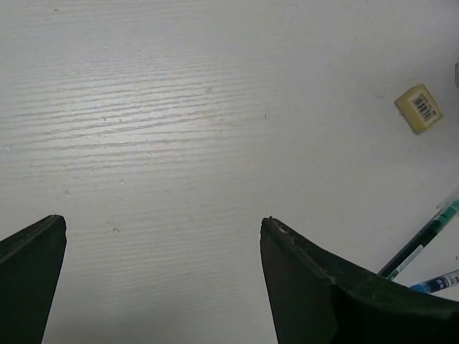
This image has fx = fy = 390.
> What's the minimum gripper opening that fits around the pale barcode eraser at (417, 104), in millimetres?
25 millimetres
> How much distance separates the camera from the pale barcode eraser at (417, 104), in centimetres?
30.8 centimetres
